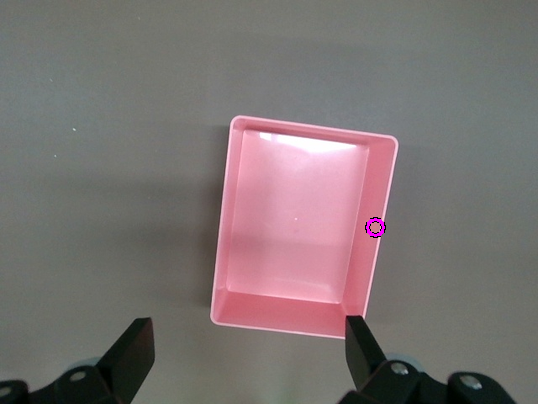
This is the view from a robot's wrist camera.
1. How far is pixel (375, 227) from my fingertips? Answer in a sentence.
Pixel (375, 227) sits 0.378 m from the gripper's fingertips.
